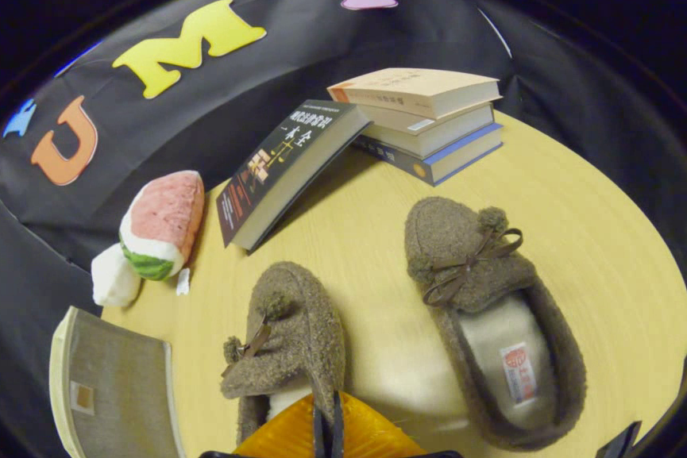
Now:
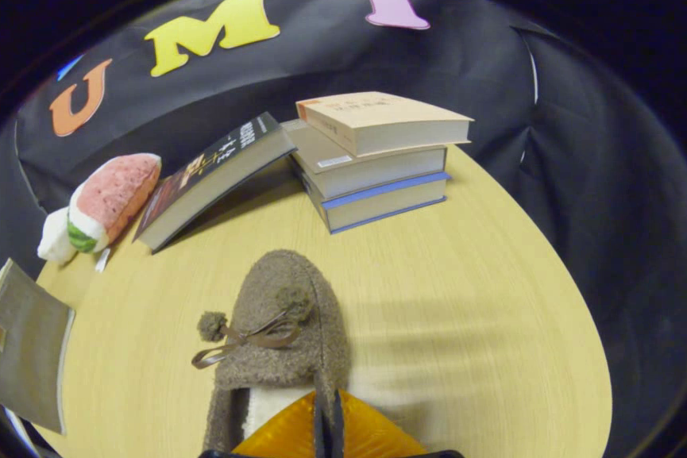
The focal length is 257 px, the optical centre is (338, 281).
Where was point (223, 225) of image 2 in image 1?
[320, 206]
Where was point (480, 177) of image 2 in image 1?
[513, 122]
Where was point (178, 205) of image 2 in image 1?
[269, 196]
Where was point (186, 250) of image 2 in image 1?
[292, 237]
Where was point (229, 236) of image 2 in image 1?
[335, 212]
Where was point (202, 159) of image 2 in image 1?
[265, 152]
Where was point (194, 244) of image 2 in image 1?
[298, 229]
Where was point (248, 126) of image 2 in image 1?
[301, 114]
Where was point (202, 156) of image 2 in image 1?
[263, 151]
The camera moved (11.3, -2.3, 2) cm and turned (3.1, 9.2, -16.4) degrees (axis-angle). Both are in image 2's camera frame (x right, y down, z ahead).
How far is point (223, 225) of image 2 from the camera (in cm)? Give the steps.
Same point in image 1: (320, 206)
Lens distortion: too large to triangulate
Depth by eye ≈ 32.3 cm
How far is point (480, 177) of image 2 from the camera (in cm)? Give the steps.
Same point in image 1: (513, 122)
Lens distortion: too large to triangulate
Depth by eye ≈ 34.6 cm
